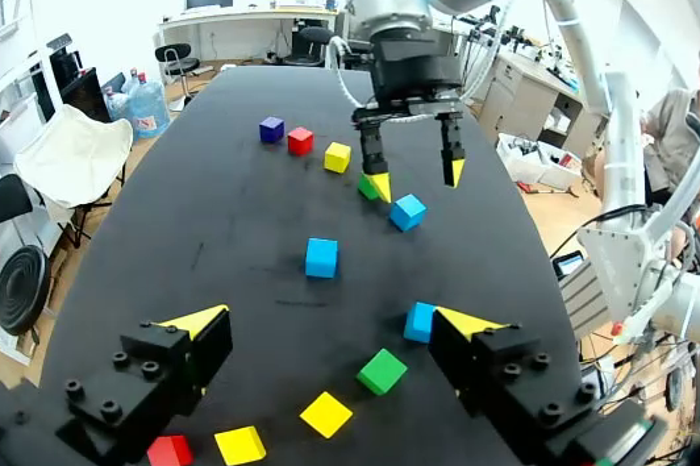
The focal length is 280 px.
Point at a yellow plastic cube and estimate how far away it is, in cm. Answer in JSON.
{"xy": [338, 154], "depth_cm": 39.4}
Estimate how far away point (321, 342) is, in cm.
24.7
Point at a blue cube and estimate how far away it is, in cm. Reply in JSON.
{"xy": [321, 256], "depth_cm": 28.0}
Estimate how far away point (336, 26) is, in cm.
208.0
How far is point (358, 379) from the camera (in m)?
0.22
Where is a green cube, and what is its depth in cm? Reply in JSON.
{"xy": [383, 371], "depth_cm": 20.4}
